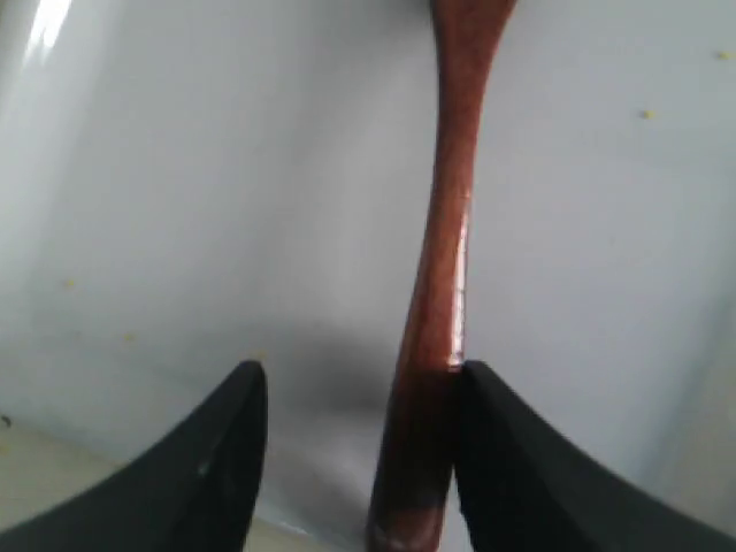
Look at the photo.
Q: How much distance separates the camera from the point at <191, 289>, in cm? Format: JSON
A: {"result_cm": 13.7}
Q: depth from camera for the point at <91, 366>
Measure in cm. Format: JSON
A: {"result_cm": 13.8}
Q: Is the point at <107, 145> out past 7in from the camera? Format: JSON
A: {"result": false}
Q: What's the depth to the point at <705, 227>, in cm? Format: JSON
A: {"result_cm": 13.0}
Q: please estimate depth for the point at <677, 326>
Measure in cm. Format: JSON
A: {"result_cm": 13.2}
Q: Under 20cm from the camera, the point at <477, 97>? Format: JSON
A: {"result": true}
